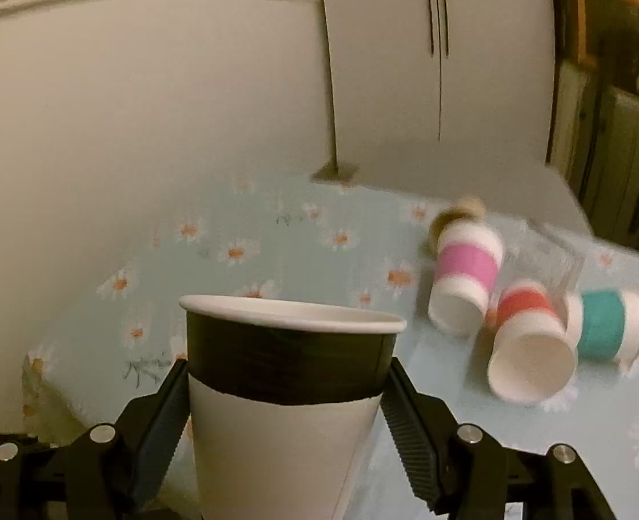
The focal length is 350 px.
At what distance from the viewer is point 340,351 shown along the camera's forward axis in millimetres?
82

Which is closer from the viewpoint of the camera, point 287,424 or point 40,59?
point 287,424

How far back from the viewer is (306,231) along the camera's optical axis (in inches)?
18.54

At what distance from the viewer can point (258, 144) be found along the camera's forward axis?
1.169 metres

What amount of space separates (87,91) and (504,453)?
2.664 feet

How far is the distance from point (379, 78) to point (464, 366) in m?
1.459

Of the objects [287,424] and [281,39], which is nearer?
[287,424]

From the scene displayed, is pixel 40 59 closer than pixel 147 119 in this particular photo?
Yes

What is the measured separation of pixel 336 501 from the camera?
0.298 feet

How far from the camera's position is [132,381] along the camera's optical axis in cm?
27.2

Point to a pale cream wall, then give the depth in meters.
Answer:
(71, 139), 0.547 meters

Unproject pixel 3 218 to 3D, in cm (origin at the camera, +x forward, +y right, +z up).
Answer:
(44.2, -56.9, 8.8)

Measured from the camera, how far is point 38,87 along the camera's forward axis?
0.441 metres

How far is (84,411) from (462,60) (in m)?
1.595

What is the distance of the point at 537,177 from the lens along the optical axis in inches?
28.54

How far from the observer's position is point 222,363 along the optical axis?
0.269 feet

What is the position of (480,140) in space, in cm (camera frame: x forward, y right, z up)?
(136.7, 71.7, 52.6)

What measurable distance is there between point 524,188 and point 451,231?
0.476 metres
